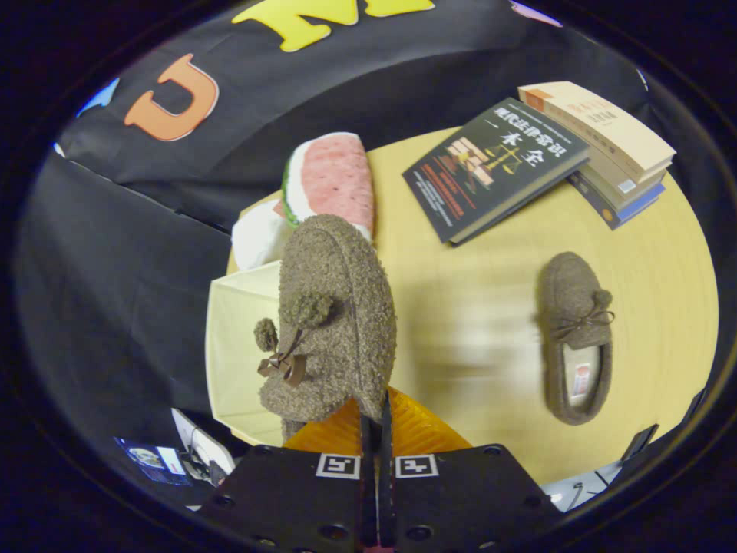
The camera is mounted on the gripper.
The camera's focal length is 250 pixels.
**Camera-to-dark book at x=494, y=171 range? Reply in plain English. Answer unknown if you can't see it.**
Roughly 273 millimeters from the viewpoint.

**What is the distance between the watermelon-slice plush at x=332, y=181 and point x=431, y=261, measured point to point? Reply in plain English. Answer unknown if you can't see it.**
Around 210 millimeters, point to point.

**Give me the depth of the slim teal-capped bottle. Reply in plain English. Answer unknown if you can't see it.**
unknown

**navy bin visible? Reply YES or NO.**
NO

